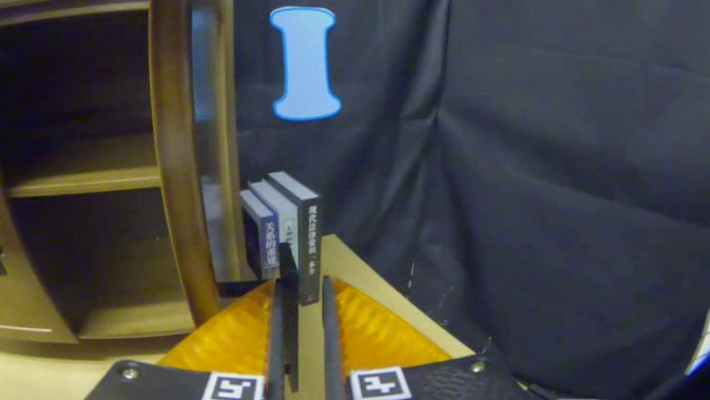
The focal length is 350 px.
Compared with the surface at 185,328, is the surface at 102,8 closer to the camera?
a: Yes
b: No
a
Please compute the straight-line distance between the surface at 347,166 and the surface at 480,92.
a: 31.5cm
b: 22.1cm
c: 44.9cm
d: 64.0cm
c
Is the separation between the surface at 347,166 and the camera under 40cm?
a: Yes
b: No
b
